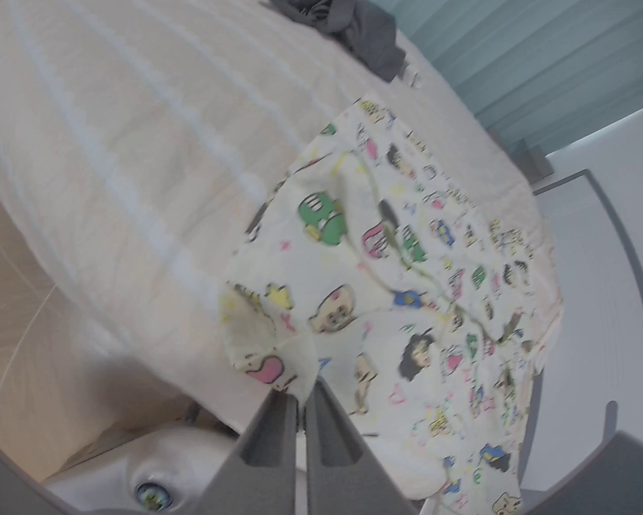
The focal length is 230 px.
shallower of point x=217, y=366 and point x=207, y=111: point x=217, y=366
shallower of point x=462, y=436 and point x=456, y=210: point x=462, y=436
shallower of point x=380, y=130 and point x=416, y=63: point x=380, y=130
depth of point x=467, y=149 (m): 0.586
